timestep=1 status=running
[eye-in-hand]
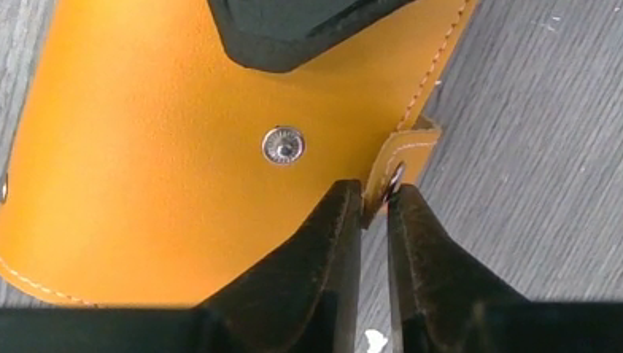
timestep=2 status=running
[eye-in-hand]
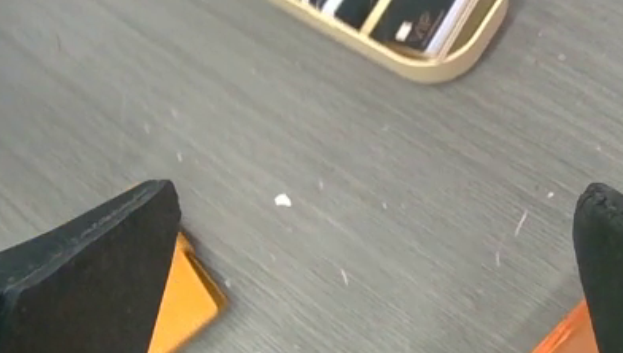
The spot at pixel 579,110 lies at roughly 41.6 centimetres from the camera.
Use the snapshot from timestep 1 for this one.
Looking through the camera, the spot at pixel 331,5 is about 10.7 centimetres away.
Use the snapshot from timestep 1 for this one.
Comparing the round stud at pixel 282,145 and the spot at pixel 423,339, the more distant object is the round stud at pixel 282,145.
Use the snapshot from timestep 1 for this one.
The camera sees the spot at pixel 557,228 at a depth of 19.7 centimetres.
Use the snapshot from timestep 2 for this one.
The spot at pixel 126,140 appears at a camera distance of 50.3 centimetres.
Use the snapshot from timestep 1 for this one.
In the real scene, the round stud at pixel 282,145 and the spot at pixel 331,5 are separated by 4.5 centimetres, point to point.
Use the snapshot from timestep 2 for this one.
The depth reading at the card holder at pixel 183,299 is 43.6 centimetres.
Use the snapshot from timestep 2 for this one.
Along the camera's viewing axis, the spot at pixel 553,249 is 40.2 centimetres out.
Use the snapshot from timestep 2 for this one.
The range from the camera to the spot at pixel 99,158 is 50.5 centimetres.
